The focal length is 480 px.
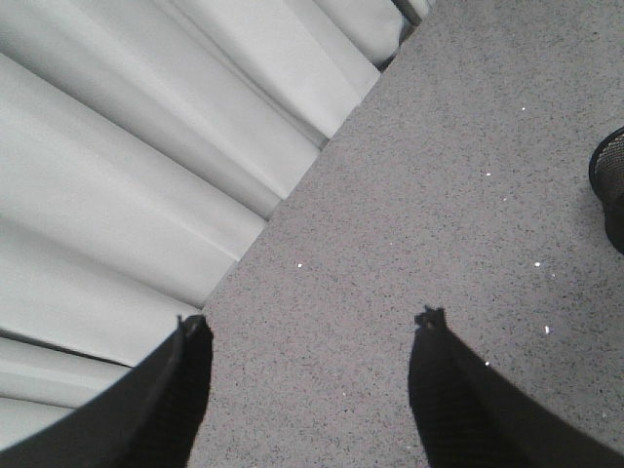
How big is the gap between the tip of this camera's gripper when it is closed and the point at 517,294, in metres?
0.40

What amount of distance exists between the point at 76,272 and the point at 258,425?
27.0cm

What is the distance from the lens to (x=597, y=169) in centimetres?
39.3

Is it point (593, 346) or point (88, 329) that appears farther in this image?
point (88, 329)

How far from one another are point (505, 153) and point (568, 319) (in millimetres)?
197

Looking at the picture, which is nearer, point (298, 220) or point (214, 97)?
point (214, 97)

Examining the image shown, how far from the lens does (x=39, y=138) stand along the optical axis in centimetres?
46.2

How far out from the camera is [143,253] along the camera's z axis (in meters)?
0.61

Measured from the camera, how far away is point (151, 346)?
2.104 ft

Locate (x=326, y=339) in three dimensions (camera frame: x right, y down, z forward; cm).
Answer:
(1.5, 14.3, 55.1)

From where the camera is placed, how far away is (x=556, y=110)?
535 mm

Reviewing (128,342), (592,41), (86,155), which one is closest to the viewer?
(86,155)

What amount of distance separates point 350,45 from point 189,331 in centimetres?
62.5

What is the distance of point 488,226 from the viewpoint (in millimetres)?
512

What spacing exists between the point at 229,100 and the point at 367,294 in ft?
0.93

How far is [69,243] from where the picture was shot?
55.3cm

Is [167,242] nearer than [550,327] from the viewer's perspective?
No

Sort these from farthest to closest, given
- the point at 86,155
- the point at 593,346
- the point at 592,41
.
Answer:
the point at 592,41
the point at 86,155
the point at 593,346

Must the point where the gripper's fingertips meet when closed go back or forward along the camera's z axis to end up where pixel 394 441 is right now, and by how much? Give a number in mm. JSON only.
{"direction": "forward", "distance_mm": 344}

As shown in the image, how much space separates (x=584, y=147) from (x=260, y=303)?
0.41 meters

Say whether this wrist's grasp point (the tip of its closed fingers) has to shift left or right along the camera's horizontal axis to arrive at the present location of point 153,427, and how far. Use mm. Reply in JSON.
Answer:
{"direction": "left", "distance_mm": 24}

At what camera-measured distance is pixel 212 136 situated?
0.58 metres

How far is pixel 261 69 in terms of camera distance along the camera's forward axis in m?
0.61

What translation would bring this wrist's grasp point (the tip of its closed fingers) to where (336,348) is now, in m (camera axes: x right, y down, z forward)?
(0.027, 0.117, 0.423)

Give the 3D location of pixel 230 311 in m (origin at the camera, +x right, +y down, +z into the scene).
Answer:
(-0.111, 0.131, 0.650)

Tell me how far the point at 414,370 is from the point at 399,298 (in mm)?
428

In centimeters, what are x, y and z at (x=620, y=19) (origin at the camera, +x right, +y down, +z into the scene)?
(34.7, -22.0, 54.5)
